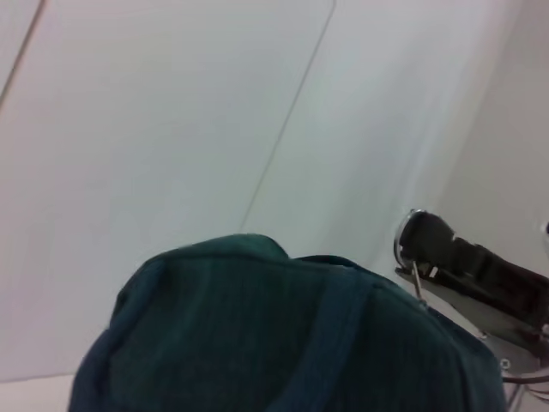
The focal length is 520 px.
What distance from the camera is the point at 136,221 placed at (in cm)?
50.3

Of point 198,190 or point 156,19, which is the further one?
point 198,190

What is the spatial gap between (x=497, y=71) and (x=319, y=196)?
87.5cm

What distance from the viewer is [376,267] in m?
1.20

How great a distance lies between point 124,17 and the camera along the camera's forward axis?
41.3cm

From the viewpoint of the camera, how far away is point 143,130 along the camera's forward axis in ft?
1.54

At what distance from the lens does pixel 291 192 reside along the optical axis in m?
0.74

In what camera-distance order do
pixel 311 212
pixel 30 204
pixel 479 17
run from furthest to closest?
1. pixel 479 17
2. pixel 311 212
3. pixel 30 204

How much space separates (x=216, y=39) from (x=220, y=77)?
3.8 cm

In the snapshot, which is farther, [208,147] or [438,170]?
[438,170]

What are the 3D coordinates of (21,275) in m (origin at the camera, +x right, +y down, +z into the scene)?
(-0.197, 0.054, 0.419)

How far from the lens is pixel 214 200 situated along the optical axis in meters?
0.59

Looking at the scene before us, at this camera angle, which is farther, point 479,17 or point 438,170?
point 438,170

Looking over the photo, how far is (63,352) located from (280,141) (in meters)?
0.35

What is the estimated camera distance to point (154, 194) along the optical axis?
51.0 centimetres

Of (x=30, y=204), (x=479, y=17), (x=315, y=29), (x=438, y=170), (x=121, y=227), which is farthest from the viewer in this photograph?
(x=438, y=170)

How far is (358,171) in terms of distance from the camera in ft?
2.98

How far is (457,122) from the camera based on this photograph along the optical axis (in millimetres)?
1308

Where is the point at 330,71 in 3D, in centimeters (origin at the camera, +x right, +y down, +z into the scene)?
(8.3, -18.3, 70.3)

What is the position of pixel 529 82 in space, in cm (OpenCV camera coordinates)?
(68.2, -32.9, 138.2)

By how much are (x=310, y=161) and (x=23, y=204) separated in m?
0.43

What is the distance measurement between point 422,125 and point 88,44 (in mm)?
840

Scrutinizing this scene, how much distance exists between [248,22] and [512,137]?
1.10m
